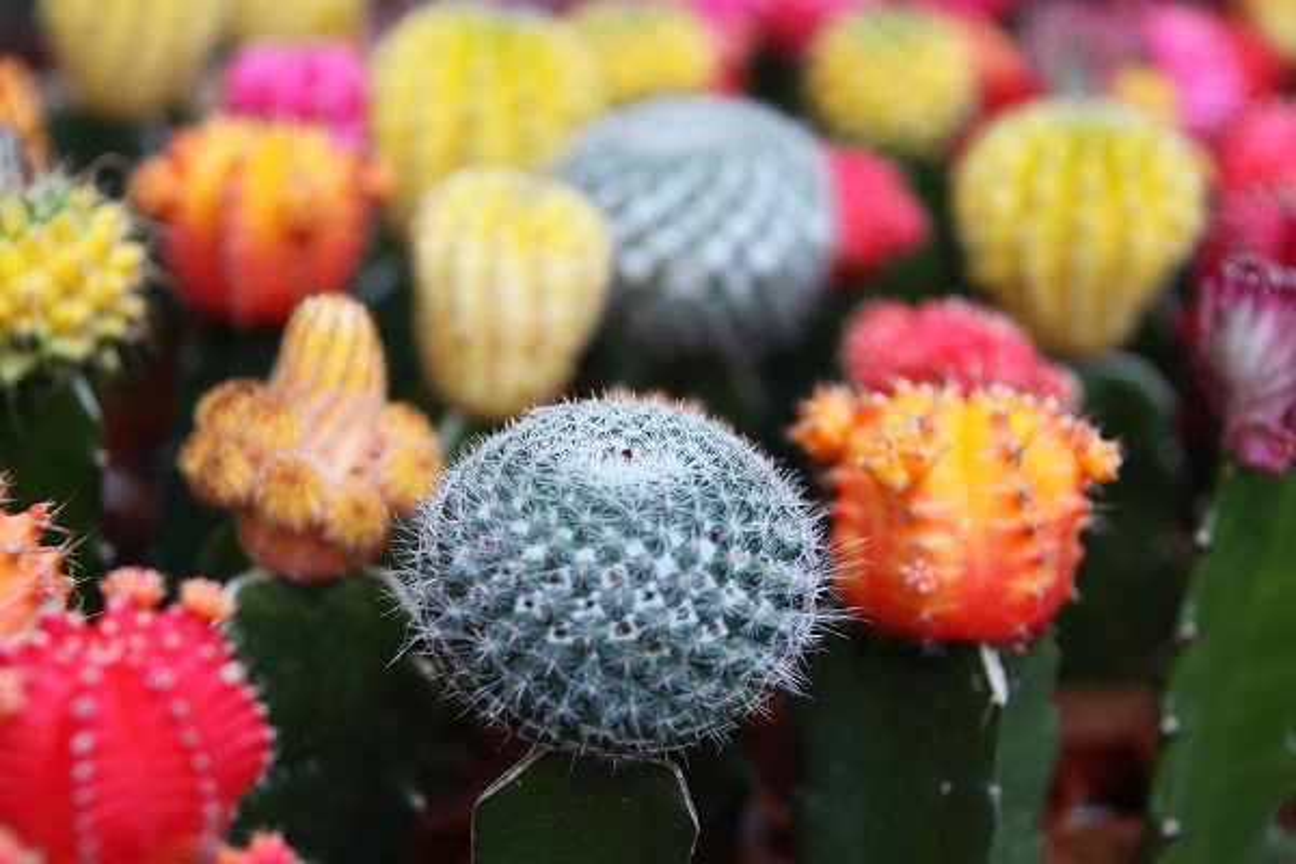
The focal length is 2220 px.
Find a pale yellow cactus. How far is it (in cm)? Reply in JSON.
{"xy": [314, 448], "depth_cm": 29.9}
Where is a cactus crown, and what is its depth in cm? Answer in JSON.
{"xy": [616, 577], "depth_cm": 26.2}
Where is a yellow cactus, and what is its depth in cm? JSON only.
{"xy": [957, 508], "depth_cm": 28.9}
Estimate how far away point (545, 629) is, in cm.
26.4
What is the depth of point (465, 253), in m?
0.345
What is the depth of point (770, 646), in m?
0.271
